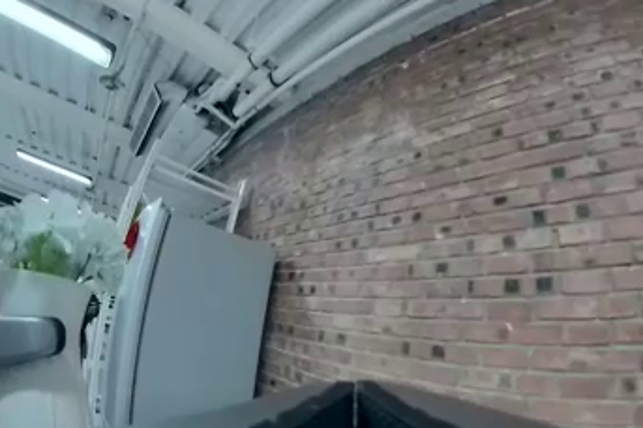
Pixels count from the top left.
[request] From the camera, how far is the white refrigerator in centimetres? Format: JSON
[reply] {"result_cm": 89.1}
